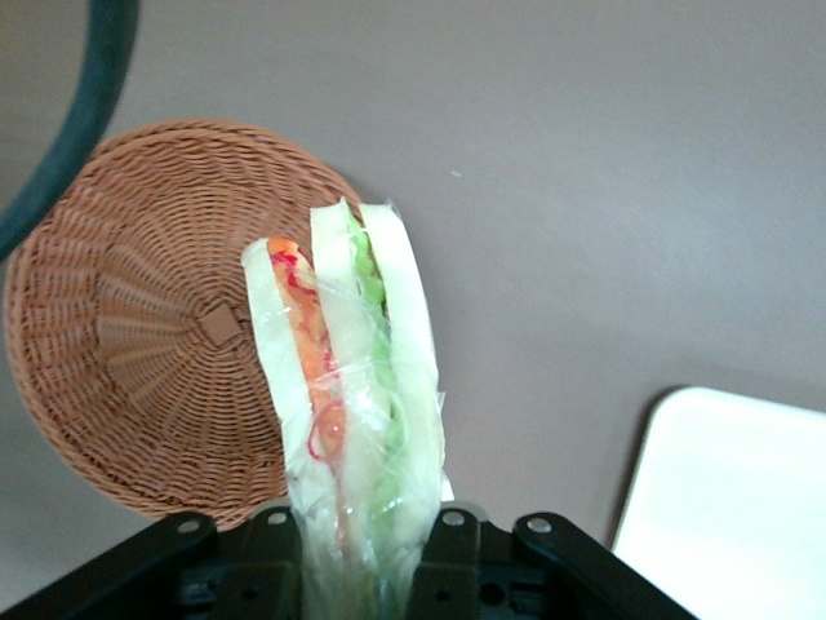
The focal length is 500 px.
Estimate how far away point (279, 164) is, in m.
0.341
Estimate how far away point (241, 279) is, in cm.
38.4
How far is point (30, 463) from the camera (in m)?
0.431
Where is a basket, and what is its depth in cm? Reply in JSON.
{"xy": [138, 375], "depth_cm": 40.1}
